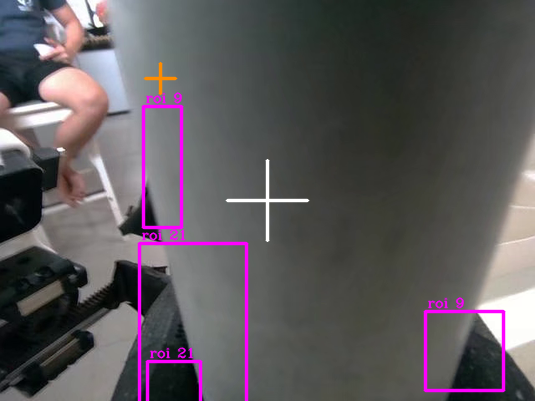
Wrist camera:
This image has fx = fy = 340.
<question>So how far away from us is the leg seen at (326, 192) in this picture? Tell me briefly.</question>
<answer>4.2 centimetres, roughly.</answer>
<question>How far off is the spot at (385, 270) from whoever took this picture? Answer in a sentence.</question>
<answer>Its depth is about 4.7 centimetres.</answer>
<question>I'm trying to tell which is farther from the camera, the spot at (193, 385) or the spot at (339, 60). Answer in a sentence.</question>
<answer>The farther one is the spot at (193, 385).</answer>
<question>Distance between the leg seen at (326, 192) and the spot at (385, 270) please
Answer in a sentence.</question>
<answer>My estimate is 1.5 centimetres.</answer>
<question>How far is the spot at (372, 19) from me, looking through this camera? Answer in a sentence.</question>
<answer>It's about 3.5 centimetres away.</answer>
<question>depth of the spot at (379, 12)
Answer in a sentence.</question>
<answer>The camera is 3.5 centimetres from the spot at (379, 12).</answer>
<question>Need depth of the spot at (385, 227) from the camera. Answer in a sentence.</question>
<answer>The depth is 4.4 centimetres.</answer>
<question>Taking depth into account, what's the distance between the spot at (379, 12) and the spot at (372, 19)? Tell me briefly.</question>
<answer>Somewhere around 0.1 centimetres.</answer>
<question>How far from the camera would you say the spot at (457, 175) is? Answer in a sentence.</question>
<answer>The depth is 4.3 centimetres.</answer>
